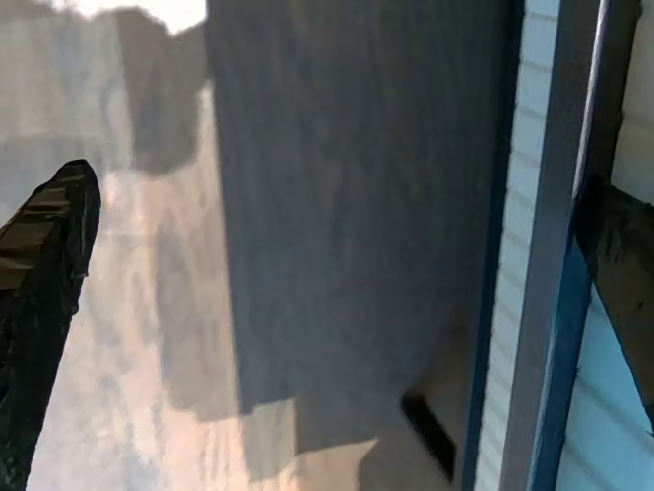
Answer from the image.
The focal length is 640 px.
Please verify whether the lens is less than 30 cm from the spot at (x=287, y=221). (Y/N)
N.

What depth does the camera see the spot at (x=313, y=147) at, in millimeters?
409 mm.

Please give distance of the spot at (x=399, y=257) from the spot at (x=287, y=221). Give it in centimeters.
9.1 cm.

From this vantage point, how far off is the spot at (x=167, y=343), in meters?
0.432 m.

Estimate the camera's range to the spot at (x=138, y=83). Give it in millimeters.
359 mm.

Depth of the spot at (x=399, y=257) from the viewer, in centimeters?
46.3 cm.

